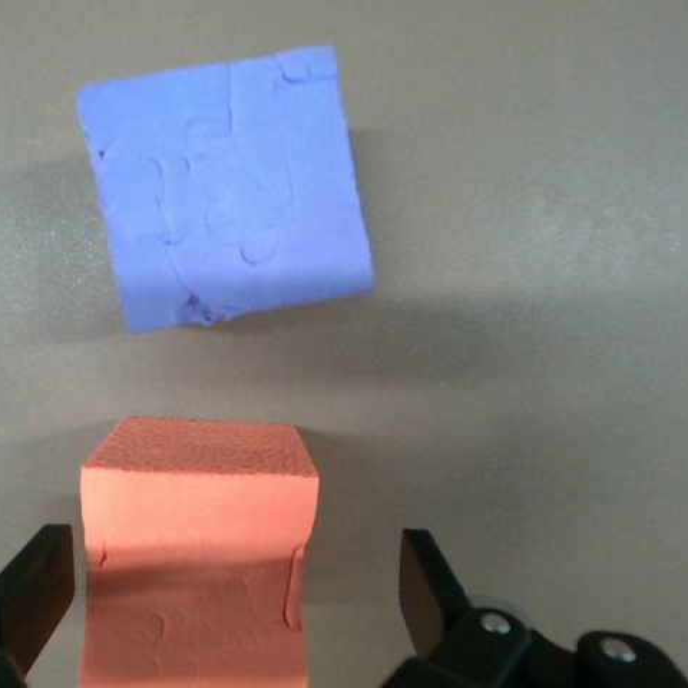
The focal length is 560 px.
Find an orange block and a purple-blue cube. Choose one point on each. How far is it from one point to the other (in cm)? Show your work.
Orange block: pixel (199, 508), depth ≈ 13.8 cm
Purple-blue cube: pixel (221, 161), depth ≈ 13.0 cm
Gap in the image plane ≈ 8.4 cm
Depth gap = 13.8 − 13.0 = 0.8 cm
Total distance = √(gap in the image plane² + depth gap²) = √(8.4² + 0.8²) = 8.4 cm
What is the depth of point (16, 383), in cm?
18.8
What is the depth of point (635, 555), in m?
0.210
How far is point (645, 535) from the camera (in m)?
0.210
